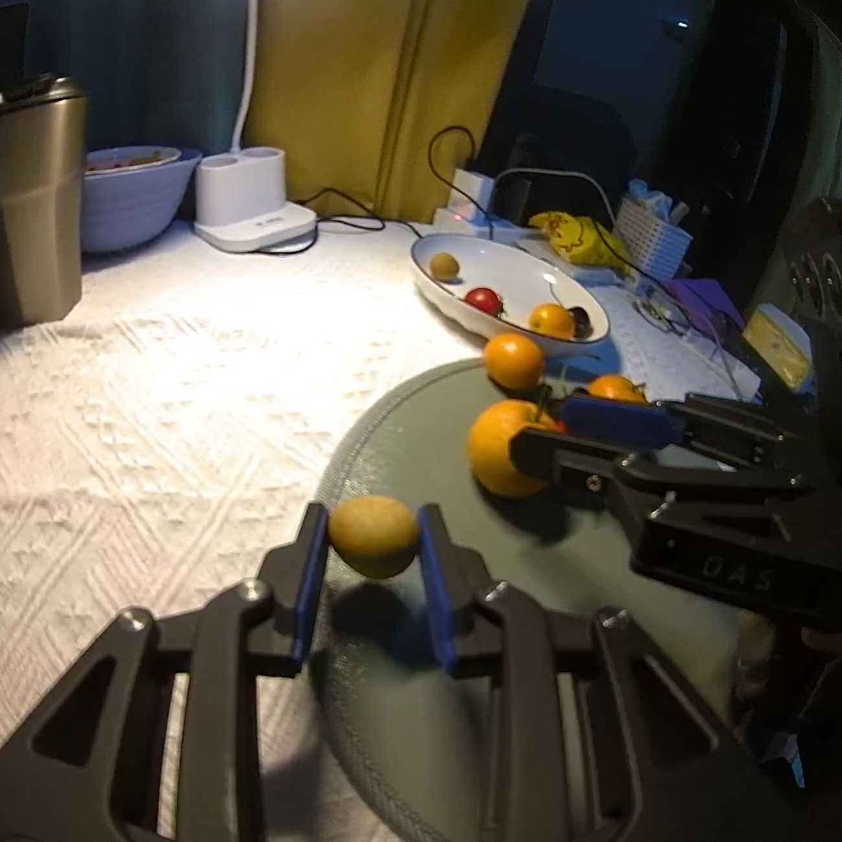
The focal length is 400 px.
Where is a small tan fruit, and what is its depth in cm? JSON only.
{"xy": [373, 544], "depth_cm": 10.7}
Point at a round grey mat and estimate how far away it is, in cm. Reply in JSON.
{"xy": [411, 440], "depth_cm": 18.8}
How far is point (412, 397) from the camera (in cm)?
21.1
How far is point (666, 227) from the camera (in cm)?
39.2
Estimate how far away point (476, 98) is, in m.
0.315
